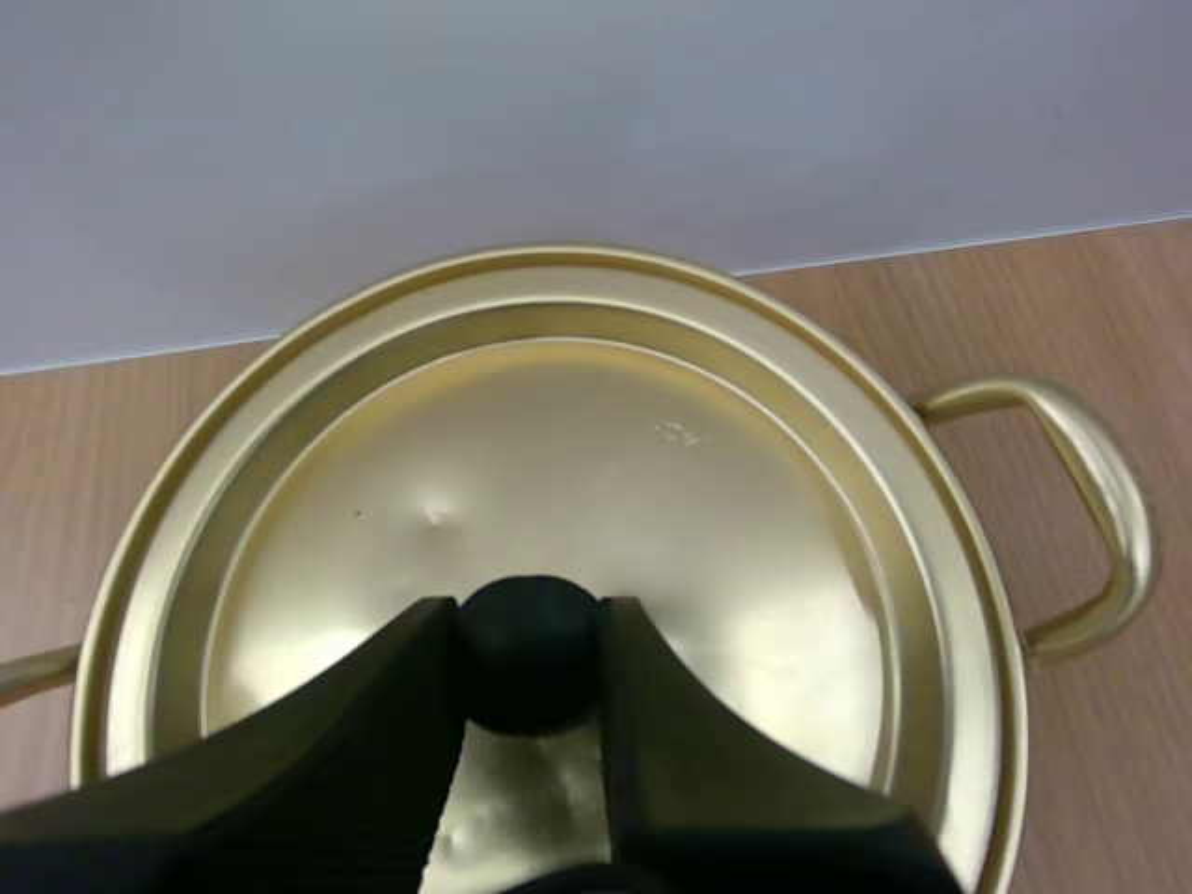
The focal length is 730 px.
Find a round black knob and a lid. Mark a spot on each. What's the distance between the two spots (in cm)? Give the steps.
Round black knob: pixel (514, 699), depth ≈ 11.8 cm
Lid: pixel (619, 423), depth ≈ 14.5 cm
Gap in the image plane ≈ 4.9 cm
Depth gap = 14.5 − 11.8 = 2.7 cm
Total distance = √(gap in the image plane² + depth gap²) = √(4.9² + 2.7²) = 5.6 cm
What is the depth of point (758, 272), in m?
0.23
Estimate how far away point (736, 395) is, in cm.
14.5
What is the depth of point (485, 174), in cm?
18.0
